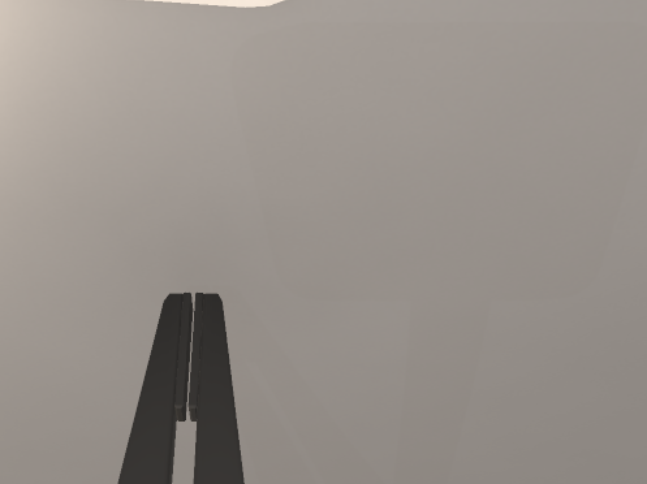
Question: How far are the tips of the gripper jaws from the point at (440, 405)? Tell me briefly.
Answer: My estimate: 77mm.

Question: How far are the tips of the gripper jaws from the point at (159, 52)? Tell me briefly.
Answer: My estimate: 48mm.

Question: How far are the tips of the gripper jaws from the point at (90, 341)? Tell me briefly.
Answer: My estimate: 36mm.

